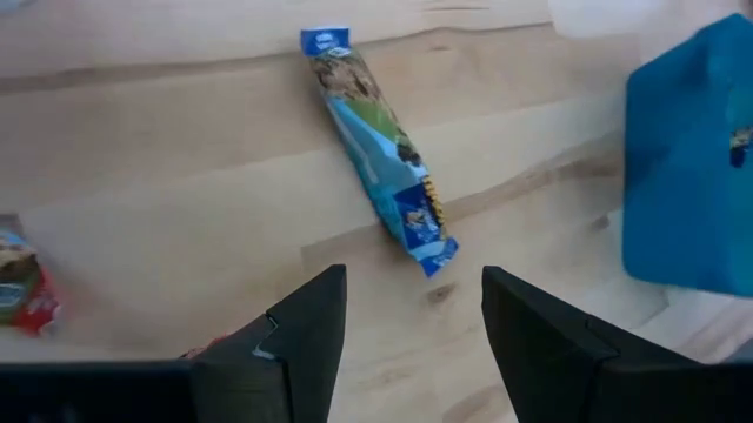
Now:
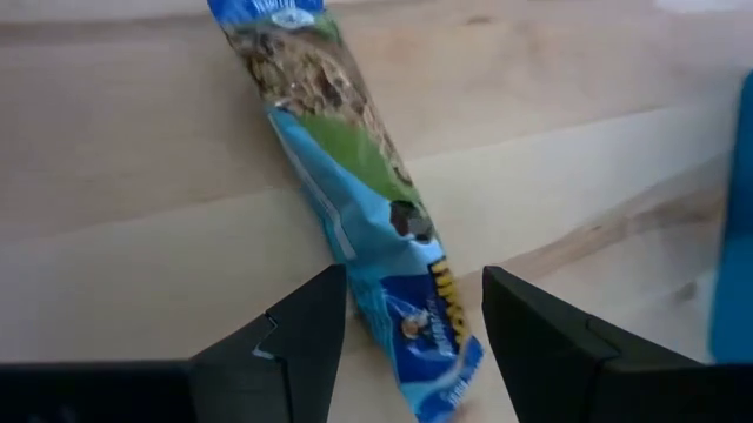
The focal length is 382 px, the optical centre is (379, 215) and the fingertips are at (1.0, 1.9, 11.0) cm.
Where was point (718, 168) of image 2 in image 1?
[614, 139]
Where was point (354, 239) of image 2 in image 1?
[377, 170]
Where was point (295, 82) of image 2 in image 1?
[343, 83]
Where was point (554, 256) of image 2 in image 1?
[501, 195]
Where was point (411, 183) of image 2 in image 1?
[406, 136]
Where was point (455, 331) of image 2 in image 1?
[438, 216]
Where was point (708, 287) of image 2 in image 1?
[618, 220]
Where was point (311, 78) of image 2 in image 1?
[351, 81]
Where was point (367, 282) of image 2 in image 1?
[385, 197]
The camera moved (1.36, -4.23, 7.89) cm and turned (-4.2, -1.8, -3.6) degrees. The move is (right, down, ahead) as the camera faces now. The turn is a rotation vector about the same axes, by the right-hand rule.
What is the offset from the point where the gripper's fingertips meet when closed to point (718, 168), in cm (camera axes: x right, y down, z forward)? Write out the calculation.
Same point in image 1: (614, 139)
Lens distortion: small
Without the rotation = (614, 139) rotated by (4.2, 1.8, 3.6) degrees = (640, 124)
Disparity in x = 640 - 718 = -78 px
Pixels from centre = 640 - 379 = 261 px
Depth = (focal length * move right - pixels from centre * move ahead) / disparity = (382 * 1.36 - 261 * 7.89) / (-78) = (519.52 - 2059.29) / (-78) = -1539.77 / (-78) = 19.7 cm
Right of the camera: about 17.7 cm
Down from the camera: about -2.4 cm
Offset = (right, down, depth) - fingertips = (17.7, -2.4, 19.7) - (1.0, 1.9, 11.0) = (16.7, -4.3, 8.7) cm
Between the fingers? no
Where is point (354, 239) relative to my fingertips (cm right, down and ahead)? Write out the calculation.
Same point in image 1: (377, 170)
Lens distortion: small
Without the rotation = (377, 170) rotated by (4.2, 1.8, 3.6) degrees = (393, 142)
Disparity in y = 142 - 239 = -97 px
Pixels from centre = 142 - 215 = -73 px
Depth = (focal length * move down - pixels from centre * move ahead) / disparity = (382 * (-4.23) - (-73) * 7.89) / (-97) = (-1615.86 - (-575.97)) / (-97) = -1039.89 / (-97) = 10.7 cm
Right of the camera = (x - centre x) * depth / focal length = (354 - 379) * 10.7 / 382 = -0.7 cm
Down from the camera = (y - centre y) * depth / focal length = (239 - 215) * 10.7 / 382 = 0.7 cm
Offset = (right, down, depth) - fingertips = (-0.7, 0.7, 10.7) - (1.0, 1.9, 11.0) = (-1.7, -1.2, -0.3) cm
Between the fingers? maybe
